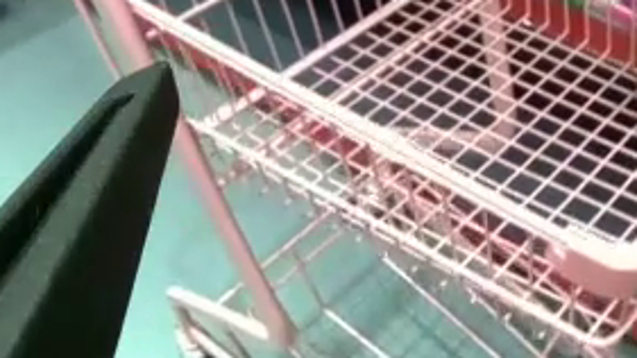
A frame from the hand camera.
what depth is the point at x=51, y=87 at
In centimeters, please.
Its depth is about 159.1 cm.
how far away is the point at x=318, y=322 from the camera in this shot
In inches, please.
I'd estimate 44.0 in.
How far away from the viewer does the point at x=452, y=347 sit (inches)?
The camera is 41.6 in from the point at x=452, y=347.
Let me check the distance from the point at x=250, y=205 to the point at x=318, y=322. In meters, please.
~0.266 m
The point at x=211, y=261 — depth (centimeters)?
Its depth is about 123.3 cm.
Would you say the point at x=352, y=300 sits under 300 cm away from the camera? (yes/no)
yes
